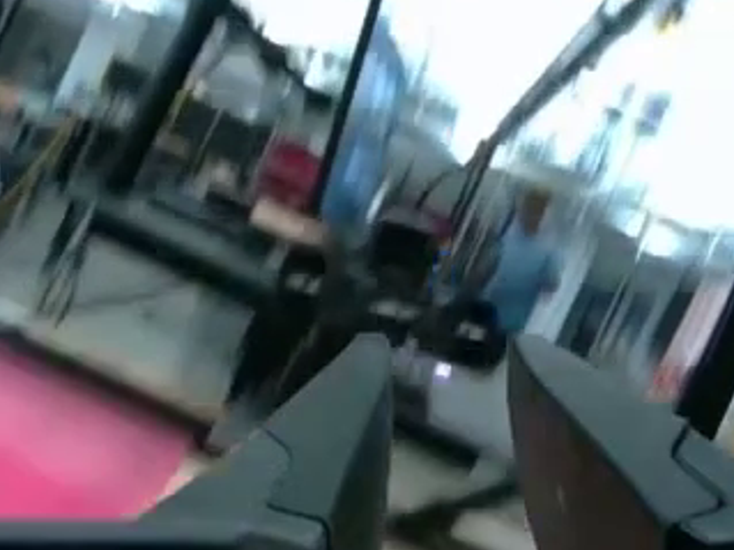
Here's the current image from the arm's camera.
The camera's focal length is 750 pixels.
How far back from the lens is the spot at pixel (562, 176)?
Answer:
148.7 in
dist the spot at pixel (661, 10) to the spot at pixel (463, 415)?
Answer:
123.0 in
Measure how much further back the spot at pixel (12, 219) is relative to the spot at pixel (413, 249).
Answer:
139.1 in
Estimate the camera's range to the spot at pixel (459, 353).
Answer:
23.9 in
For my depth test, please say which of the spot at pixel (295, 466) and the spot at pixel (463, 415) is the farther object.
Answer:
the spot at pixel (463, 415)
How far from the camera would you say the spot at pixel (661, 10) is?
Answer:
140.4 in
